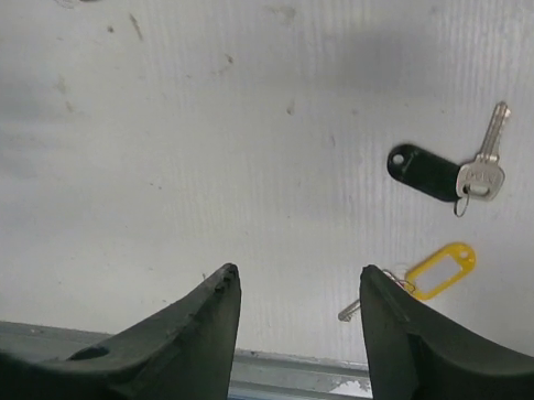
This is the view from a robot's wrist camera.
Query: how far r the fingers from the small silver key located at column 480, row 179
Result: 13.9 centimeters
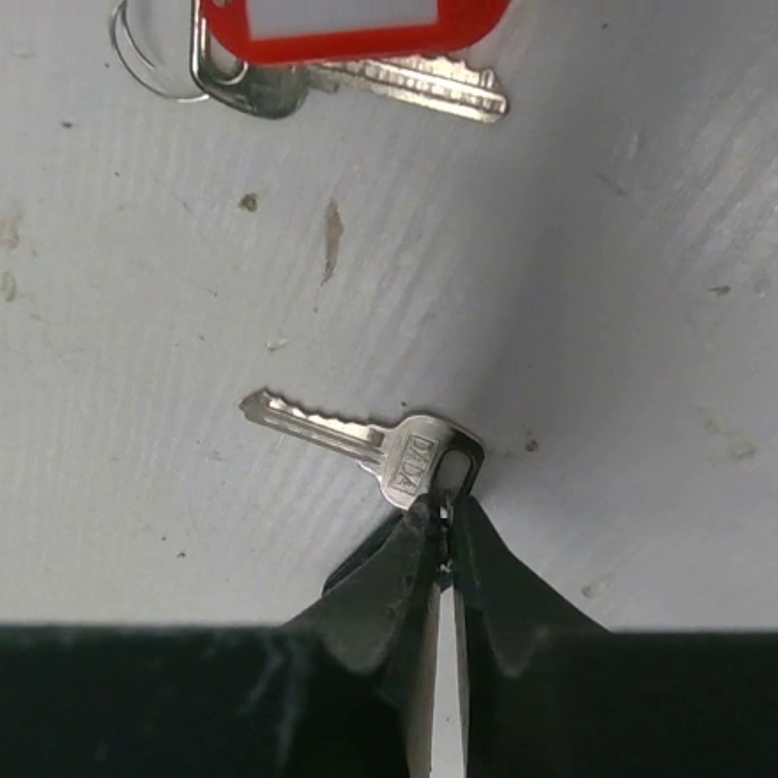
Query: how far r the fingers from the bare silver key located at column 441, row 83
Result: 8.3 centimeters
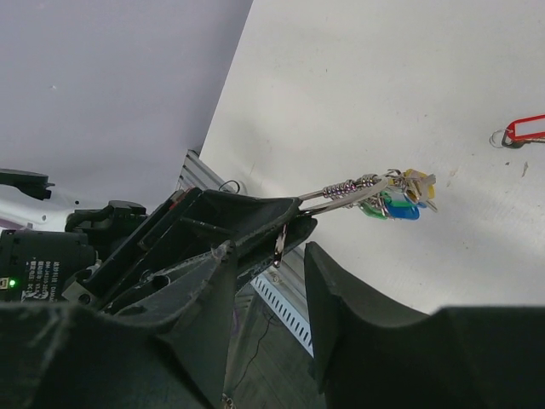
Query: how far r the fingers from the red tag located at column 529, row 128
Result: 32.9 centimeters
